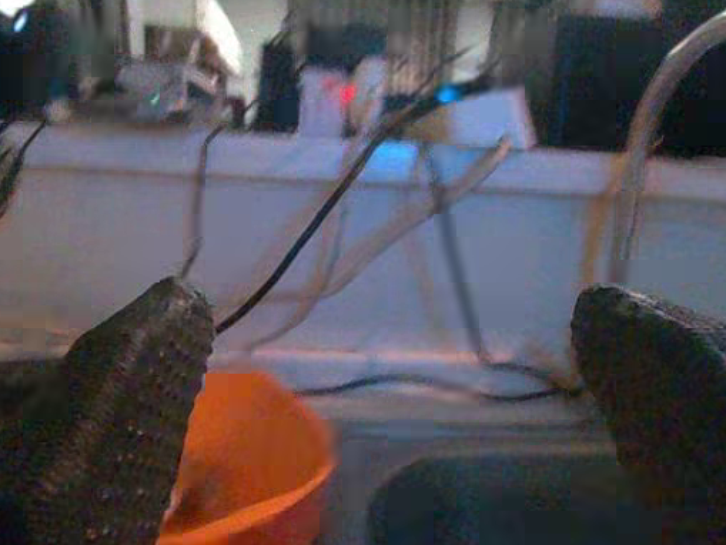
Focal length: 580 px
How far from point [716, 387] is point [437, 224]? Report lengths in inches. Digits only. 17.5
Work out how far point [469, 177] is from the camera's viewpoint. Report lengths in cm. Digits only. 49.4
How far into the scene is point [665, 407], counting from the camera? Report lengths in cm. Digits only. 7.7
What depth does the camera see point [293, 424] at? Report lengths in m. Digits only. 0.395
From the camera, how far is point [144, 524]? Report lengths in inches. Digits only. 2.8
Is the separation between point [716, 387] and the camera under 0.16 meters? Yes.
